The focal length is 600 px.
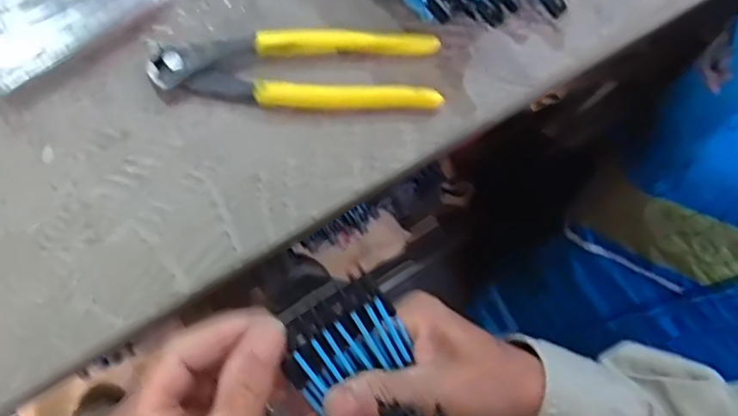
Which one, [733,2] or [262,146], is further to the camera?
[733,2]

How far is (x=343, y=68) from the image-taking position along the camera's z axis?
36.4 centimetres

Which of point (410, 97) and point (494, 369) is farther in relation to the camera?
point (410, 97)

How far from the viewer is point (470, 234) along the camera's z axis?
3.326ft

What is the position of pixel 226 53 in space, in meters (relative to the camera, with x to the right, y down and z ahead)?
(-0.085, -0.090, 0.351)

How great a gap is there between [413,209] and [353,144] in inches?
25.53

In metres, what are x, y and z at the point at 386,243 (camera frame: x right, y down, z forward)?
(0.023, 0.058, 0.981)

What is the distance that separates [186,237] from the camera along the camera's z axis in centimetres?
32.2

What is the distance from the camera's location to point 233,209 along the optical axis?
0.330 meters

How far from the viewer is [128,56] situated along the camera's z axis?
35.3 cm

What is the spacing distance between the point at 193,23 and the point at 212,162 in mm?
91

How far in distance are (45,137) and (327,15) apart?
0.185 meters

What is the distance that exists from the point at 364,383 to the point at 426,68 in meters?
0.192

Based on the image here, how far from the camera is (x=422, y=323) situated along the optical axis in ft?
0.957

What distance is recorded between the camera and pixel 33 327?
28.8 cm

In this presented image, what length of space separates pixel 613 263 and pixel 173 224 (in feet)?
1.701

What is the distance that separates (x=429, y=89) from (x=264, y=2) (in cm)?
11.8

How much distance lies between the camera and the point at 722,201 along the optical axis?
0.524m

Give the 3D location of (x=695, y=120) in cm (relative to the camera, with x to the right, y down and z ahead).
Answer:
(27.8, -7.4, 57.7)

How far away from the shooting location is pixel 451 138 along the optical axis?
1.192 ft

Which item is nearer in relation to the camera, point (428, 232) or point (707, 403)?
point (707, 403)

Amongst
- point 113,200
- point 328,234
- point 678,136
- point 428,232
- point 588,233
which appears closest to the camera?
point 113,200

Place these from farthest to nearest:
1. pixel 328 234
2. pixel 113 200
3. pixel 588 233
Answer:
pixel 328 234 → pixel 588 233 → pixel 113 200
